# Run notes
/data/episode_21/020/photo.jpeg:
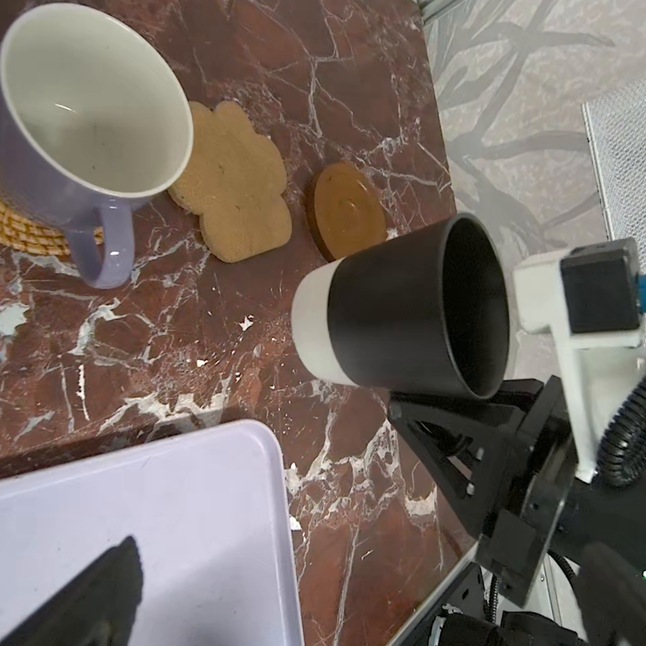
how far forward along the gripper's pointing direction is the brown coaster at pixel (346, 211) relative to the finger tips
40 cm
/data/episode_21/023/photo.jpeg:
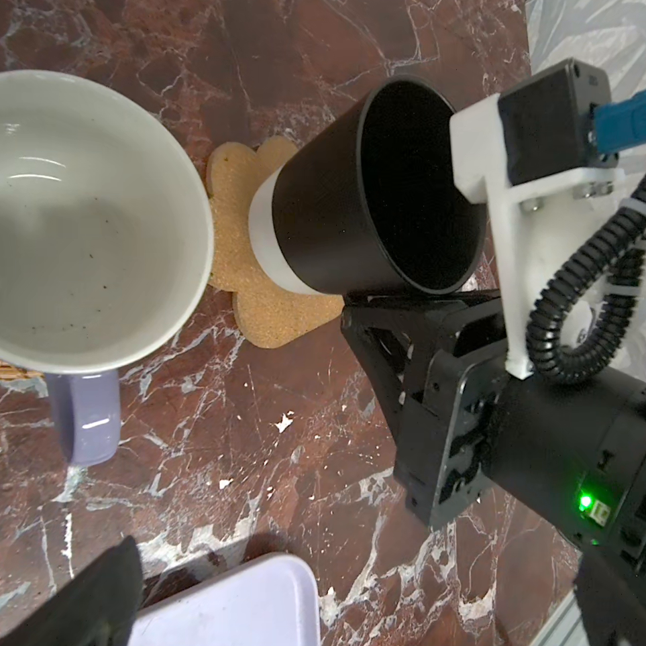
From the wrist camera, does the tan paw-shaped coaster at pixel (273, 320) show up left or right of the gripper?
left
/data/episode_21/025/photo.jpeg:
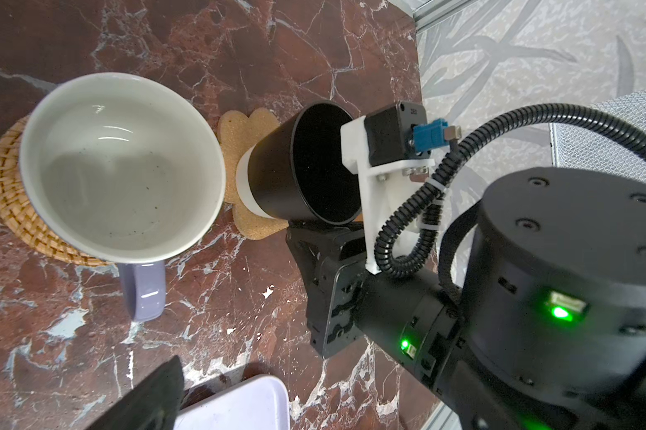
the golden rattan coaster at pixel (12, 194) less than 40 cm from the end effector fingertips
yes
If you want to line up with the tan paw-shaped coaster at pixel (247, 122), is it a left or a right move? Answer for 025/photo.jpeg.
left
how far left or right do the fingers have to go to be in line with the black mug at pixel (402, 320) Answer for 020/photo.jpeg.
right 2 cm
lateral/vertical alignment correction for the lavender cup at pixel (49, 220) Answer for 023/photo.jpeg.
left 14 cm; up 3 cm
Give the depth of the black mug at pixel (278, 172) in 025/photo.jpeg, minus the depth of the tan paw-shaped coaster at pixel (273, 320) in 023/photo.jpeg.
-8 cm
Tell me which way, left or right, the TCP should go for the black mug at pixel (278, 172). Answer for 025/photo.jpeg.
left
